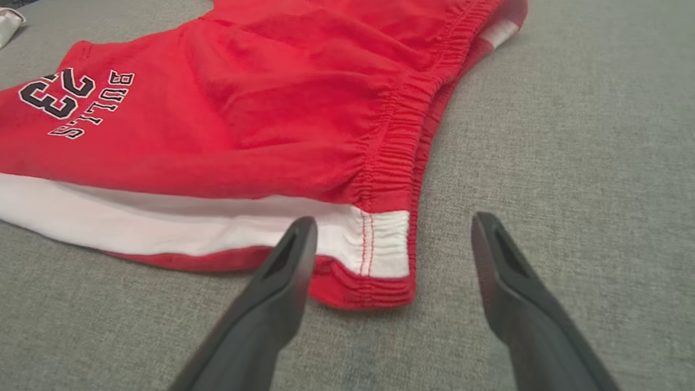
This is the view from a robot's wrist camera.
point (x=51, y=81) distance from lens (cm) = 26
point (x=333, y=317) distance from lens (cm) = 14
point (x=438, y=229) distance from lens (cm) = 15
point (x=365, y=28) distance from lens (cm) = 22
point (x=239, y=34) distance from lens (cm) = 26
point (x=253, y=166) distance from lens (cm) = 16
